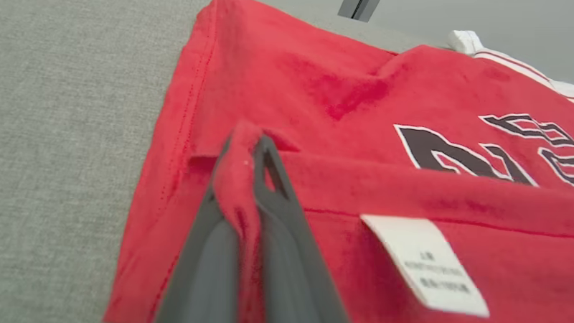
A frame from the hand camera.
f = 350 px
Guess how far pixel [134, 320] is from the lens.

10.9 centimeters

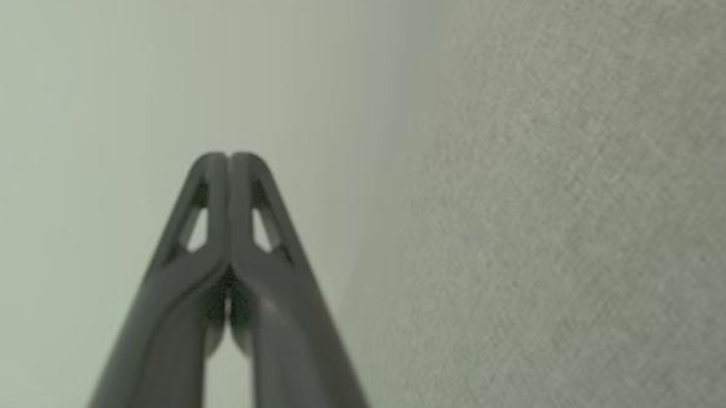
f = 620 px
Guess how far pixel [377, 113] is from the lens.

79.2 centimeters

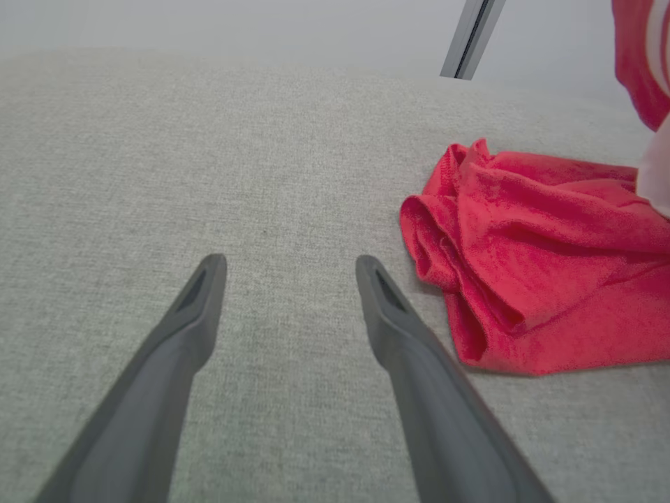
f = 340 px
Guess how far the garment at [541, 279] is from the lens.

14.7 centimeters

